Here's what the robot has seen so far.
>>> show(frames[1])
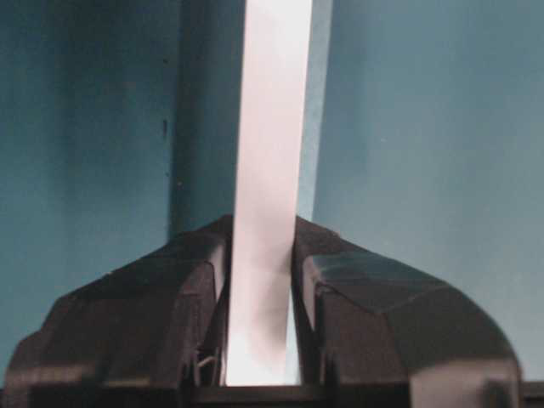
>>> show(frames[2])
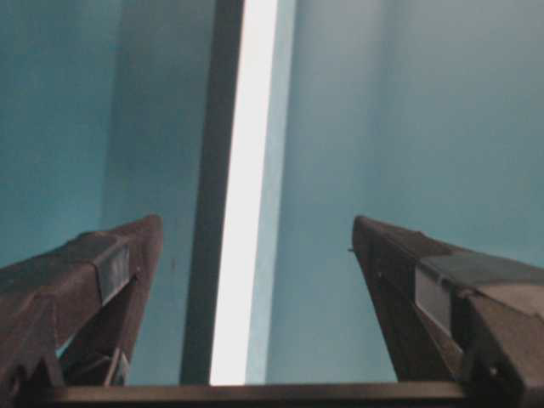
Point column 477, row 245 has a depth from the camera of 0.276 m.
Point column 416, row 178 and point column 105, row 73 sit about 0.169 m from each other.
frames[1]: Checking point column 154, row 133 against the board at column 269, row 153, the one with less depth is the board at column 269, row 153.
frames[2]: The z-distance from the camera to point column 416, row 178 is 0.277 m.
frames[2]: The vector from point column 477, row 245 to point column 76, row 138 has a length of 0.212 m.
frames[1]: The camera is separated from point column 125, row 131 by 0.204 m.
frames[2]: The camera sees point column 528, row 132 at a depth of 0.284 m.
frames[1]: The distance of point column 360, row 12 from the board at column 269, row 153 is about 0.096 m.
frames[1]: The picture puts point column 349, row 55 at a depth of 0.202 m.
